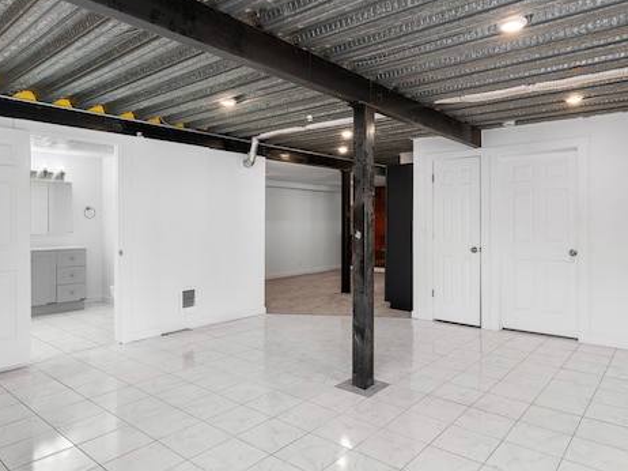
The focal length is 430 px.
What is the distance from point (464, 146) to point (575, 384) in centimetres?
305

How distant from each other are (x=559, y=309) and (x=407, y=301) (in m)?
2.20

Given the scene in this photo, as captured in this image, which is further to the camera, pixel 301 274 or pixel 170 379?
pixel 301 274

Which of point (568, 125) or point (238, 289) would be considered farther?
point (238, 289)

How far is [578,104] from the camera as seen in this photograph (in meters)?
4.03

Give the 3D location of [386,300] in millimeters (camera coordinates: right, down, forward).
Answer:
(1195, 1041, 7003)

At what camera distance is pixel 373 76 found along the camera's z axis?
342 centimetres

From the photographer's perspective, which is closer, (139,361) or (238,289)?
(139,361)

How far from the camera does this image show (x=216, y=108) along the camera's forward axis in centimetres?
459

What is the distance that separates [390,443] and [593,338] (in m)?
3.19

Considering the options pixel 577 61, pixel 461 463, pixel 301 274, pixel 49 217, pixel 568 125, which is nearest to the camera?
pixel 461 463

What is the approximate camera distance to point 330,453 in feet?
8.36

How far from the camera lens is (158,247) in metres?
5.25

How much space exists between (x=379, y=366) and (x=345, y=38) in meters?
2.82

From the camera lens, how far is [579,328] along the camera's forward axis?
15.3ft

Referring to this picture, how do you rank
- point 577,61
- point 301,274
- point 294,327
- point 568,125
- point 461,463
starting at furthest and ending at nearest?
point 301,274 → point 294,327 → point 568,125 → point 577,61 → point 461,463

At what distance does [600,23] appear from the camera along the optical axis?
2.45 meters

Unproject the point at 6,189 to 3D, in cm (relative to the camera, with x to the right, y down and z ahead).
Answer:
(-275, -42, 400)

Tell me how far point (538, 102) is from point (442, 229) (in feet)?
6.87

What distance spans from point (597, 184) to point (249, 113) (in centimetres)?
386

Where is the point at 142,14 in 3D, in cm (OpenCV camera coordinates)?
(-80, -103, 202)

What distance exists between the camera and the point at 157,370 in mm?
4022

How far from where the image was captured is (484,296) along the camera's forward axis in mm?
5326
